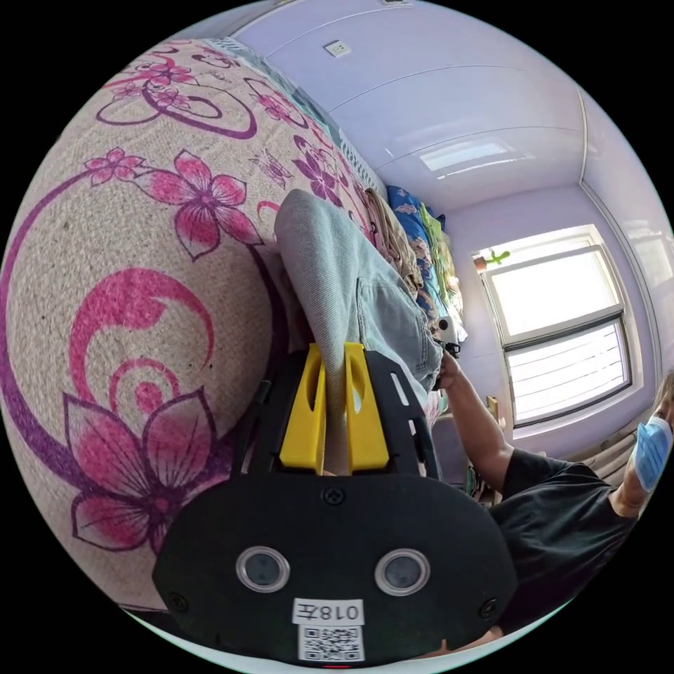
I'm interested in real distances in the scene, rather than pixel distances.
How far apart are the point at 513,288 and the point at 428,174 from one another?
4.330 feet

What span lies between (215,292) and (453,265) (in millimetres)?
2085

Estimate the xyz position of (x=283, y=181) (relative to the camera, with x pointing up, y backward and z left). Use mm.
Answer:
(284, -273, 98)

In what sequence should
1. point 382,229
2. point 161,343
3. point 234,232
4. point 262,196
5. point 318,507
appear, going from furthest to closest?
point 382,229
point 262,196
point 234,232
point 161,343
point 318,507

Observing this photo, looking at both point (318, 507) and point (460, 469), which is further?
point (460, 469)

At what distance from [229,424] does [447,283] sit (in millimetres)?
1462

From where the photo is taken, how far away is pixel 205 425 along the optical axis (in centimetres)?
11.6

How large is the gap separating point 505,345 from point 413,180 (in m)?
1.725

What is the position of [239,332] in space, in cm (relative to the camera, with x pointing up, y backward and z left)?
(0.9, -16.4, 8.9)

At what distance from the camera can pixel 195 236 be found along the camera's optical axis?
13.6 centimetres

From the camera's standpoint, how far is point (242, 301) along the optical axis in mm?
174

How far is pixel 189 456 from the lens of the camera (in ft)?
0.320

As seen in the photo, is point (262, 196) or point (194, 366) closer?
point (194, 366)

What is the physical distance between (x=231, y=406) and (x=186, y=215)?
178mm

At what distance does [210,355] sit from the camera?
136mm

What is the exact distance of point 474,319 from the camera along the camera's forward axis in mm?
1531

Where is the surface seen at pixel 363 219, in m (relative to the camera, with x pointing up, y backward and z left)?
(0.436, -0.623, -0.088)

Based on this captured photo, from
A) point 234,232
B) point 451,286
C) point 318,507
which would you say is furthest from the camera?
point 451,286

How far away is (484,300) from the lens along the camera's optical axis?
4.897ft

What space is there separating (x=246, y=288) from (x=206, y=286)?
4.5 centimetres

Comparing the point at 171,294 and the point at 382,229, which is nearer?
the point at 171,294

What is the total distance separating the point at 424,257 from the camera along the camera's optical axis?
3.668ft

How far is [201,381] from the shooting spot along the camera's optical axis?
12.4cm
